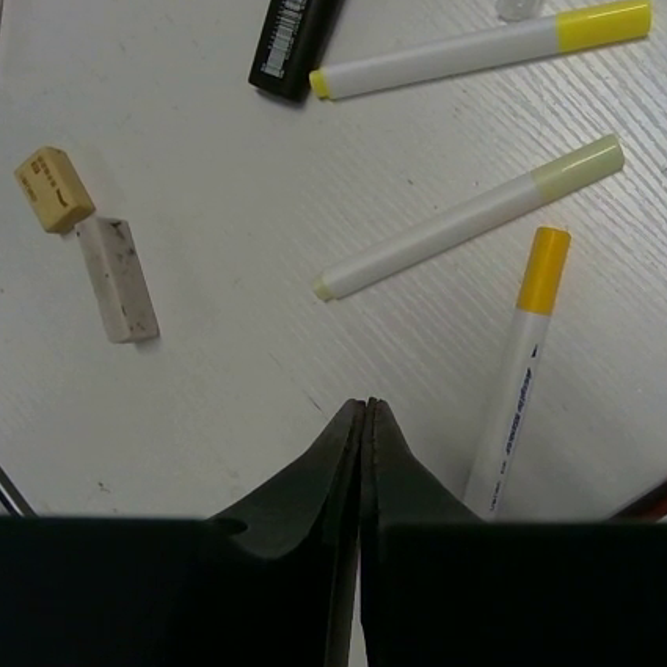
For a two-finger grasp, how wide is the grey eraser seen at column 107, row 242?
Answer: 2 cm
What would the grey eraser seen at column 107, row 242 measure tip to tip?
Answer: 6 cm
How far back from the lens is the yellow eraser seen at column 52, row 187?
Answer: 27 cm
